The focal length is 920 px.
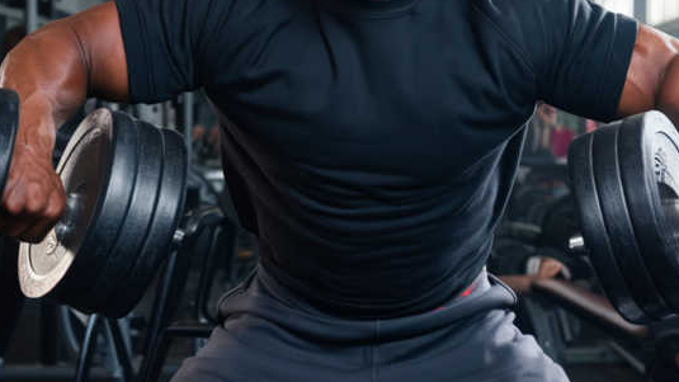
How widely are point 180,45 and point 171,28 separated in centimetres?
2

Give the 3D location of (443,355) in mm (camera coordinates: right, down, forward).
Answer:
(132, 207, 1175)

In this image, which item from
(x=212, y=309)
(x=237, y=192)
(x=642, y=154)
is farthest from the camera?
(x=212, y=309)

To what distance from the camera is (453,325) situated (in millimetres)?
1209

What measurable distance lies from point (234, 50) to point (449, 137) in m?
0.29

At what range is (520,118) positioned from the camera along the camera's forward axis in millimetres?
1195

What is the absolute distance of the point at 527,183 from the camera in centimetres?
450

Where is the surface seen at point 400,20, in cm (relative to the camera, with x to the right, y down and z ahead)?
(8, -22, 117)

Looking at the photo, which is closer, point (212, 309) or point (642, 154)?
point (642, 154)

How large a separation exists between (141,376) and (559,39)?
1.60m

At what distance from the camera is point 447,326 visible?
1.20 meters

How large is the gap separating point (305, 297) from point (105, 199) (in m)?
0.29

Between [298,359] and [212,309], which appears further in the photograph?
[212,309]

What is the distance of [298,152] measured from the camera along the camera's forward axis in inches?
44.9

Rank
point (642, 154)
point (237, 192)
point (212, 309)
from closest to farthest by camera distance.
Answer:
point (642, 154)
point (237, 192)
point (212, 309)

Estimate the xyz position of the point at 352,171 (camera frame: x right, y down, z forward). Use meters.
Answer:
(0.02, -0.02, 1.13)

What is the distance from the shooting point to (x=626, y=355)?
132 inches

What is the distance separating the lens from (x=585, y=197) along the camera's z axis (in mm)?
1091

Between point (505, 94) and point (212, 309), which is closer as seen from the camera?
point (505, 94)

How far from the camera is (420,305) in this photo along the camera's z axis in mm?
1199

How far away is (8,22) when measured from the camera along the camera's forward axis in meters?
7.99

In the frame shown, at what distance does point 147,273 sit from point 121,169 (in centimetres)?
14

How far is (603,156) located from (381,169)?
10.5 inches
